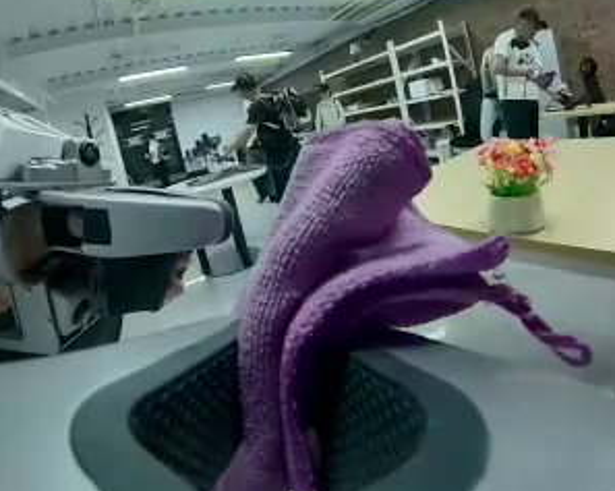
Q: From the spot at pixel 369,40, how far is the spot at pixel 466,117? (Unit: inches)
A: 111.0 in.
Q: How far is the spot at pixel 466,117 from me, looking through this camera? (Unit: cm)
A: 406.0 cm.
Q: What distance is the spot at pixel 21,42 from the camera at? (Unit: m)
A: 2.729 m.
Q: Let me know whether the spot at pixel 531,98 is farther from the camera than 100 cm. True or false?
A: True.
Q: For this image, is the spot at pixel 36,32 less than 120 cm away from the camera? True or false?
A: False.
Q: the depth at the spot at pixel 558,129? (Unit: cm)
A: 305.7 cm.
